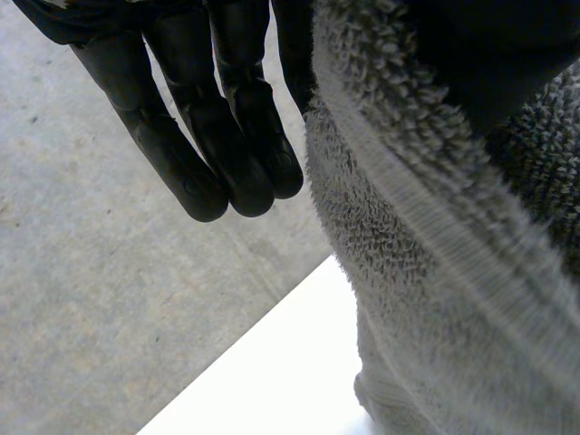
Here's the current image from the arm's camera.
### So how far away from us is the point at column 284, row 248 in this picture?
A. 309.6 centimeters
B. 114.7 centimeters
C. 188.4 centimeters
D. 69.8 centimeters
D.

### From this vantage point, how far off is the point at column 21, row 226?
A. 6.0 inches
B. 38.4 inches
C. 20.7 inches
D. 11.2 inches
C.

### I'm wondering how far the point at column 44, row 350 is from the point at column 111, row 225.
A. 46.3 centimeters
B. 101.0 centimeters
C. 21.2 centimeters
C.

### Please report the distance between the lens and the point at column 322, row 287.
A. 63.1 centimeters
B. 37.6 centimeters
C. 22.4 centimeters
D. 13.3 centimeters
A.

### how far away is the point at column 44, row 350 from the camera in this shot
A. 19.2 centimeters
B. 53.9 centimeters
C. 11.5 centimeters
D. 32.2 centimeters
B.

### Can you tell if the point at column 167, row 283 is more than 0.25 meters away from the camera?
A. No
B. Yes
B.

